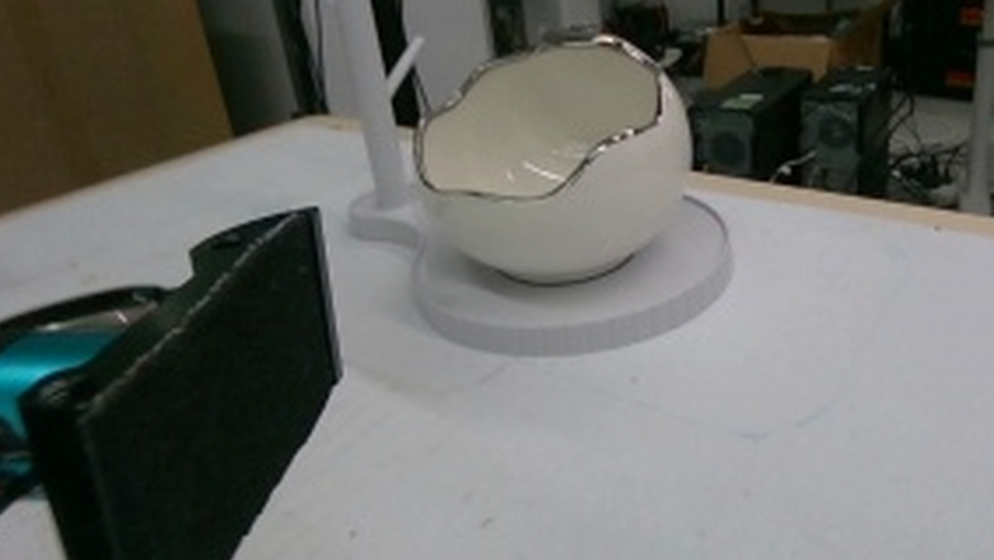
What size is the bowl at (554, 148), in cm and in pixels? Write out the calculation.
True span ≈ 12.3 cm
Opposite edges: (426, 185), (688, 141)
Span in the image = √((688 - 426)² + (185 - 141)²) = 266 px
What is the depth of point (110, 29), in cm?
172.8
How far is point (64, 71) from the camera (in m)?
1.68
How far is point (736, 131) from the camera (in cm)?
166.9
